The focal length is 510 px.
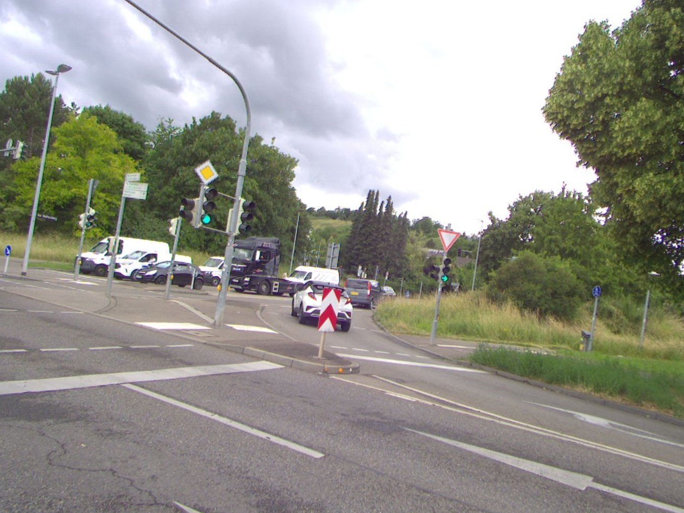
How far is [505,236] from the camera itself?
43.4 m

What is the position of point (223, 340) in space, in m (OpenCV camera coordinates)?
(-2.41, 1.65, 10.33)

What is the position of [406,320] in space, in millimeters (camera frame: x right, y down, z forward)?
(3009, 2854, 23225)

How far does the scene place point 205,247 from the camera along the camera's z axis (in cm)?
5725

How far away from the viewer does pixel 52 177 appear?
161 feet

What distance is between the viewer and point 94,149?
163 ft

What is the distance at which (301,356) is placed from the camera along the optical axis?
8994 millimetres

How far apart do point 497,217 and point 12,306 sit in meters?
39.8

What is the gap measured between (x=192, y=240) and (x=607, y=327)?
41.7 m

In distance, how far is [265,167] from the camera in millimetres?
60731

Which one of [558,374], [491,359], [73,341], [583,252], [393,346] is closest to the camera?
[73,341]

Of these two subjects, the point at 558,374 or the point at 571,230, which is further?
the point at 571,230

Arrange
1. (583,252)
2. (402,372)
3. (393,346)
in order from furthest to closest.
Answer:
(583,252) > (393,346) > (402,372)

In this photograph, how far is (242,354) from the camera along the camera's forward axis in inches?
358

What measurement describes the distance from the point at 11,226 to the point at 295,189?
98.0ft

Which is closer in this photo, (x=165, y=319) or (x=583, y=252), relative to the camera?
(x=165, y=319)

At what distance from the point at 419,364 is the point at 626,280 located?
27.3m

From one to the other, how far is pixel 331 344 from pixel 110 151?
48.7m

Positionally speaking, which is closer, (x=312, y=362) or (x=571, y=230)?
(x=312, y=362)

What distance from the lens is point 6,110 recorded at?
4853 cm

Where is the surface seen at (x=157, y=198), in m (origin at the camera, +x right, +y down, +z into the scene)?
(-19.86, -5.98, 56.07)

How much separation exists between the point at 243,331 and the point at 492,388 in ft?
19.6

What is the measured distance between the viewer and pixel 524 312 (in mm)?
25591
